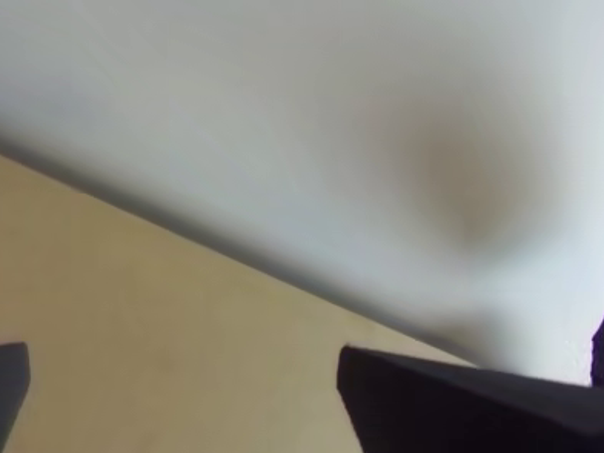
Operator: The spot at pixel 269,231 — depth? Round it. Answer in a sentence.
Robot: In this image, the depth of the spot at pixel 269,231 is roughly 71 centimeters.
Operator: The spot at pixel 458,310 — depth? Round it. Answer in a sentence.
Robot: In this image, the depth of the spot at pixel 458,310 is roughly 86 centimeters.
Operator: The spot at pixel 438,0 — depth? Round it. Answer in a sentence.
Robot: In this image, the depth of the spot at pixel 438,0 is roughly 52 centimeters.
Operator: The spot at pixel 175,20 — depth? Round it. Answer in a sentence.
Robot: In this image, the depth of the spot at pixel 175,20 is roughly 51 centimeters.
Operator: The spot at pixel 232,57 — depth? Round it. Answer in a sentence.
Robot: In this image, the depth of the spot at pixel 232,57 is roughly 54 centimeters.
